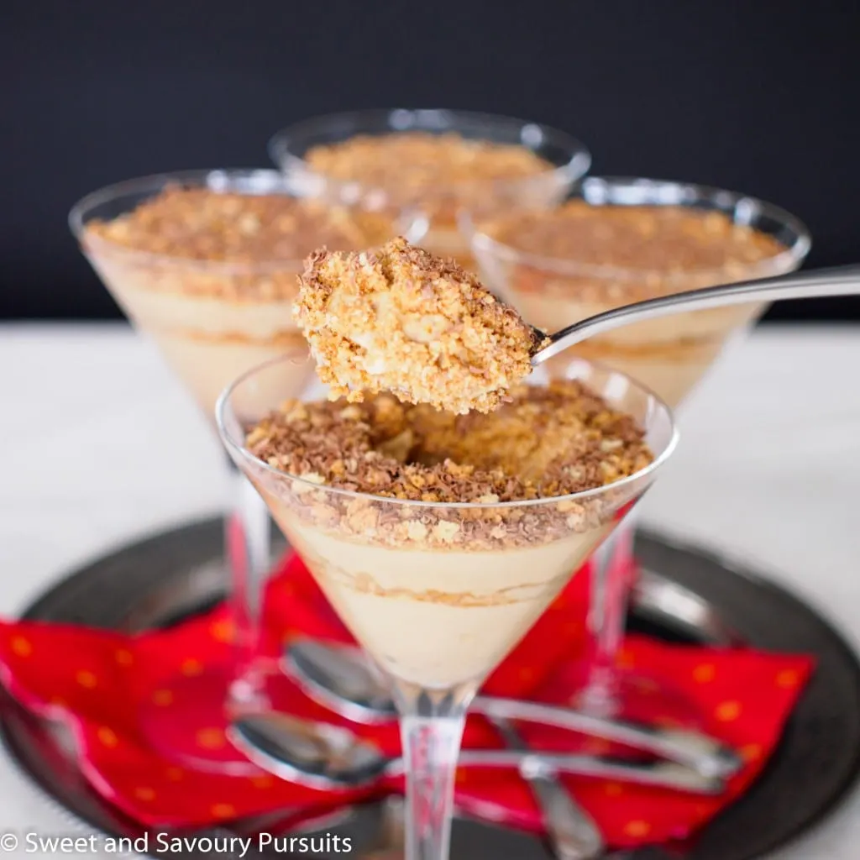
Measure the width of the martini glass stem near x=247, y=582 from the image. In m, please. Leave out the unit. 0.010
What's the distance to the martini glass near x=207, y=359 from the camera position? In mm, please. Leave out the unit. 534
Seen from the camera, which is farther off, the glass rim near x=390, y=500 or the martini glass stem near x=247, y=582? martini glass stem
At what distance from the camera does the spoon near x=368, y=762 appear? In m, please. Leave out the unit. 0.502
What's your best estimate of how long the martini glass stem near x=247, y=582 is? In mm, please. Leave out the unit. 72
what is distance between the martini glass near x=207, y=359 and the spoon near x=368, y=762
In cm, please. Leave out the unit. 12.2
